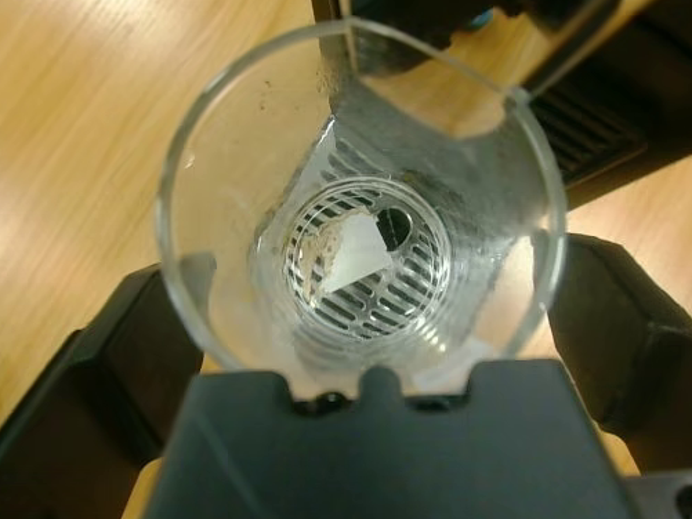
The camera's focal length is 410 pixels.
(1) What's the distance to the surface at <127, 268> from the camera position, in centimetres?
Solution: 18.2
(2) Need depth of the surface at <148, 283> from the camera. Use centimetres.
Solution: 9.2
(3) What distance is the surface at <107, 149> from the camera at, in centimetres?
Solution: 18.9
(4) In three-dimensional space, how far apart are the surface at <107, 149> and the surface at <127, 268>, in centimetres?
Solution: 5.4
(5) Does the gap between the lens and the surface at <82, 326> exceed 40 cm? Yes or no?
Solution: No
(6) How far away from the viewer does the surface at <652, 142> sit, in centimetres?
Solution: 7.2
